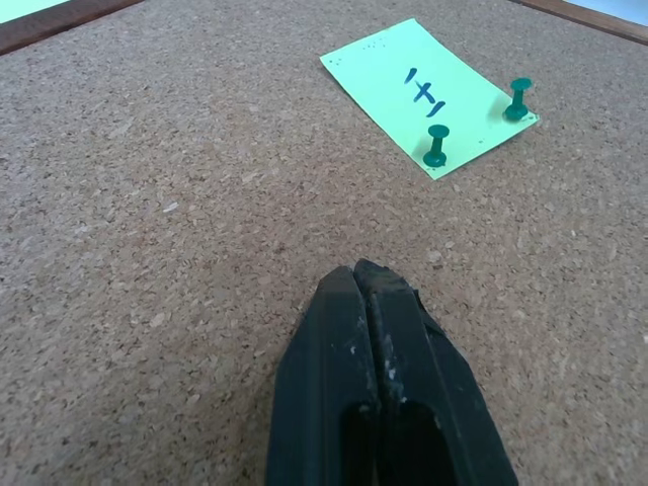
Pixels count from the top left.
The light green square paper note at column 419, row 89 or the brown cork board at column 182, row 223, farther from camera? Answer: light green square paper note
Checking: how far is the light green square paper note at column 419, row 89 from point column 583, row 75? Report lengths in centimeters. Digits only. Answer: 8.7
Farther one, point column 575, row 406 or point column 583, row 75? Answer: point column 583, row 75
Which is further into the scene, point column 534, row 157 or point column 644, row 409? Answer: point column 534, row 157
From the camera, how far is point column 446, row 129? Report lengths in centimeters. Digits only. Answer: 13.2
